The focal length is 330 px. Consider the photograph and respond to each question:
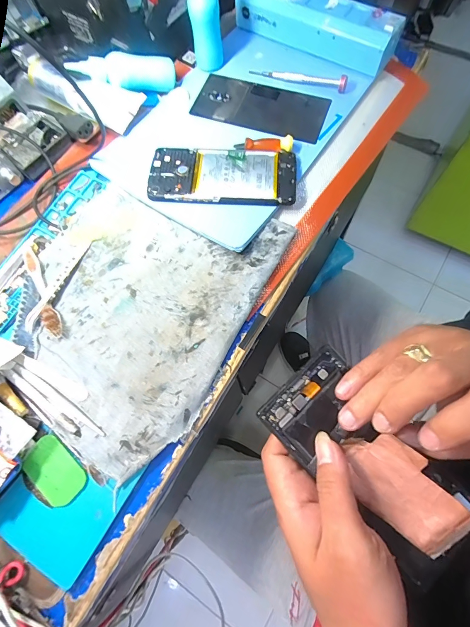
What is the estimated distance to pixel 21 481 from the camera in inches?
10.78

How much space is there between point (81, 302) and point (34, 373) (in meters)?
0.079

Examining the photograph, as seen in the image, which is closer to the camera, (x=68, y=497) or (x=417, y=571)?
(x=417, y=571)

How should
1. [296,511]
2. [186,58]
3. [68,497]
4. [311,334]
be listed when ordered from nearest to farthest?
[296,511]
[68,497]
[186,58]
[311,334]

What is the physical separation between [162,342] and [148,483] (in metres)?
0.122

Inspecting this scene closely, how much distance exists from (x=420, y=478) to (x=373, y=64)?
1.481 ft

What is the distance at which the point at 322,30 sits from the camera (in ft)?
1.321

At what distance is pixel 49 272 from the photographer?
0.342 meters

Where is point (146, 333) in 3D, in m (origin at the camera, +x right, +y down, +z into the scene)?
(-0.086, 0.019, 0.319)

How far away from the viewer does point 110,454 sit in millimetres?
279

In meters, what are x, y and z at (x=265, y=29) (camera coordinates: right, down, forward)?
(0.041, -0.377, 0.436)

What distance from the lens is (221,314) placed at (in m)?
0.318

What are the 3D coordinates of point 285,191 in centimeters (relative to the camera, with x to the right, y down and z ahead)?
(5.3, -12.8, 34.6)

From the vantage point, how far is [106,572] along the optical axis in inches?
10.35

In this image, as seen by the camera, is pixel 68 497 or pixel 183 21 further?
pixel 183 21

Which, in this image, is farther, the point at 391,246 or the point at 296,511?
the point at 391,246

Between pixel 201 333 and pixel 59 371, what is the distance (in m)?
0.137

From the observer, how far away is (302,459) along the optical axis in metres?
0.231

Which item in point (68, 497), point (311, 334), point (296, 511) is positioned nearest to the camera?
point (296, 511)

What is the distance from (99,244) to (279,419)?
262 mm

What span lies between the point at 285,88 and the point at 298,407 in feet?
1.284

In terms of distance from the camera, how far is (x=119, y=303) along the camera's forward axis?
330mm

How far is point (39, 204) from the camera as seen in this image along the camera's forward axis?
375 mm
